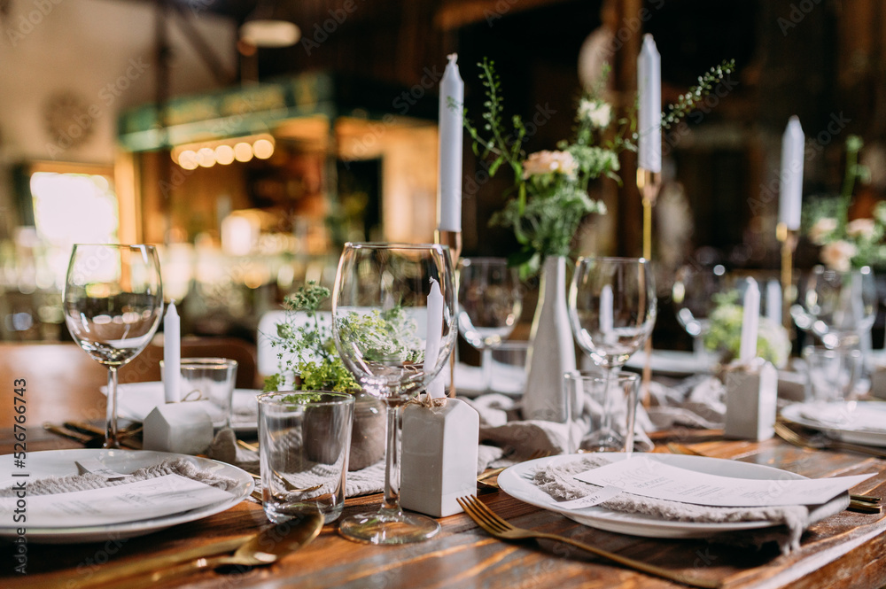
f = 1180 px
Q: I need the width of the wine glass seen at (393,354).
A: 7.7 centimeters
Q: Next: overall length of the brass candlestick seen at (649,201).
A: 26.8 centimeters
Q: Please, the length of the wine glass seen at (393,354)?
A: 20.9 centimeters
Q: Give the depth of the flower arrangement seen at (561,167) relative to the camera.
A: 118.5 centimeters
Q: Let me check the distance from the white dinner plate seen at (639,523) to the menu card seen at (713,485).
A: 11.7 centimeters
